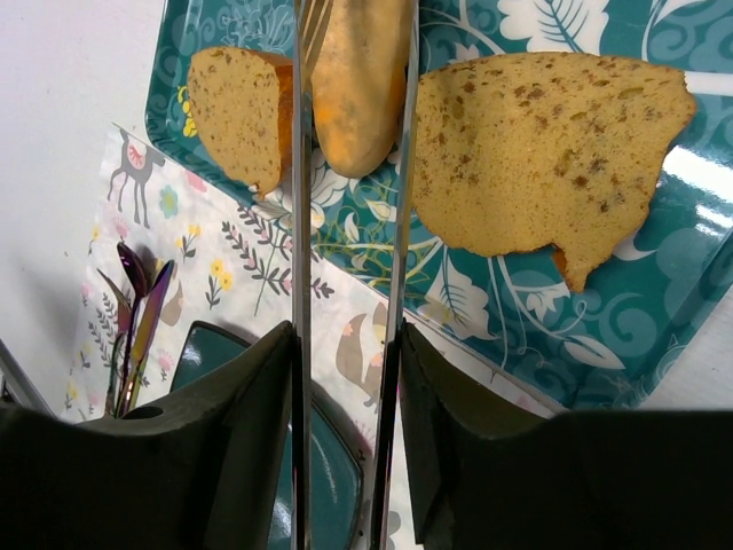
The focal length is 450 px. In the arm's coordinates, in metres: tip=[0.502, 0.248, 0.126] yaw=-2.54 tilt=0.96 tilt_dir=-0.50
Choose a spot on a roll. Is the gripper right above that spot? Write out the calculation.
Roll: at (361, 80)
Going straight down, the gripper lands at: (461, 302)
Offset right in the image ≈ -0.035 m
Offset up in the image ≈ 0.106 m
Image right, in the arm's axes = (cos(yaw), sin(yaw)) = (cos(-2.54), sin(-2.54)) = (-0.824, -0.566)
Image up, in the arm's axes = (-sin(yaw), cos(yaw)) = (0.566, -0.824)
Move = offset right × image right + offset up × image up = -0.035 × (-0.824, -0.566) + 0.106 × (0.566, -0.824) = (0.089, -0.068) m
Target = tip + move = (0.502, 0.248) + (0.089, -0.068) = (0.591, 0.180) m
Distance to move = √(0.089² + (-0.068)²) = 0.112 m
Lined up (within 0.02 m)? 0.112 ≥ 0.02, so no
